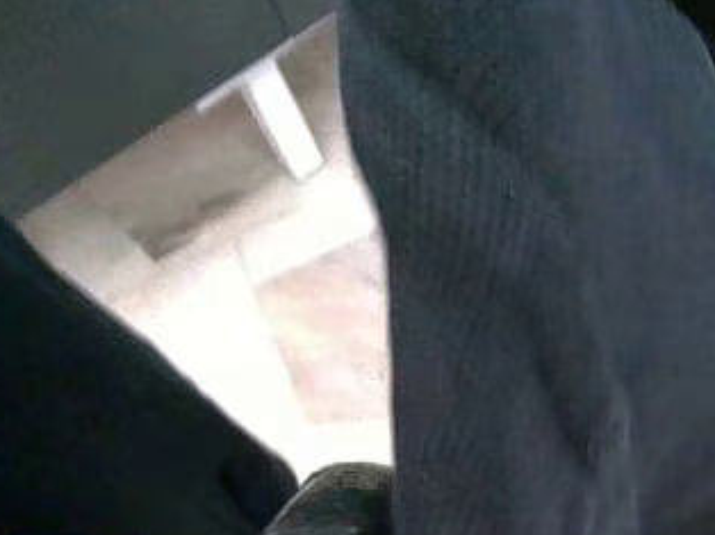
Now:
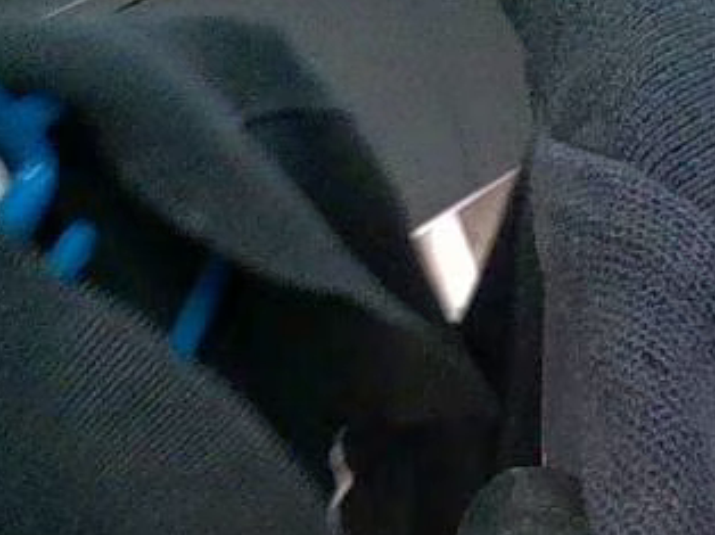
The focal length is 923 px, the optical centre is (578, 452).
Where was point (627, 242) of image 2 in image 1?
moved
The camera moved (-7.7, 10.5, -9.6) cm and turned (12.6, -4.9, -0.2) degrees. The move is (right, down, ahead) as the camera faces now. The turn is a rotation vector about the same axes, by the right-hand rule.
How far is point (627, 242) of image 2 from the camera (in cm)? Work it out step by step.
Same point in image 1: it moved, so can't triangulate
Depth ≈ 8.2 cm
